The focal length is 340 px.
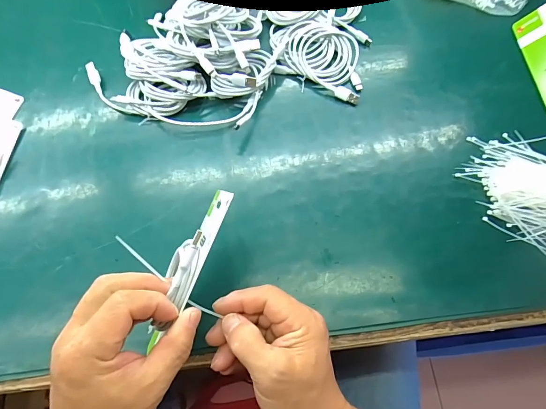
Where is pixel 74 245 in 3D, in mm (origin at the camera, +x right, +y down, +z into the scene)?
(-233, 48, 404)

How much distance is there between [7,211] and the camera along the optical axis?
418 mm

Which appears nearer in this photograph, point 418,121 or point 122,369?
point 122,369

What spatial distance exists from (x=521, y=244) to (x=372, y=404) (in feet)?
1.057

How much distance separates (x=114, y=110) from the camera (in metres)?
0.474

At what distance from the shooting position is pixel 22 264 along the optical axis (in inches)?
15.52

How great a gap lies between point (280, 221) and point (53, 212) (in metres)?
0.275

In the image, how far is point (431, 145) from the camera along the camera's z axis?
0.431m

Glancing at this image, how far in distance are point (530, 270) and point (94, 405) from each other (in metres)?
0.423

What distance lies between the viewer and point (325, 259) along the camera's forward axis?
0.385m

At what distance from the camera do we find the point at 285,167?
42.9cm

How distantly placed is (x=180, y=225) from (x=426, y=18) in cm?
47.0

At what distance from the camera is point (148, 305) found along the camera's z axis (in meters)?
0.240

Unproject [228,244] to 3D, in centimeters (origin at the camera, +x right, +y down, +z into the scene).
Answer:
(-5.0, 4.5, 39.1)

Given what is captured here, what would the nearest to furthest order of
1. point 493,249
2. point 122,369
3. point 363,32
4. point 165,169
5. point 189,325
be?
1. point 122,369
2. point 189,325
3. point 493,249
4. point 165,169
5. point 363,32

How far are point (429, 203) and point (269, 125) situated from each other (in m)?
0.220

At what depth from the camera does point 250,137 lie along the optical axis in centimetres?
44.8

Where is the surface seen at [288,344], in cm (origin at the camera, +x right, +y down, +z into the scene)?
(1.2, 10.7, 26.2)

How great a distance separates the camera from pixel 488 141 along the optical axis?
1.397ft

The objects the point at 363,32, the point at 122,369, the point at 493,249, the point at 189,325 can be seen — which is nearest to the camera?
the point at 122,369

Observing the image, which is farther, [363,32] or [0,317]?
[363,32]

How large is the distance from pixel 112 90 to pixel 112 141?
90 millimetres

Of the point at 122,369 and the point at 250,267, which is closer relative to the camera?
the point at 122,369
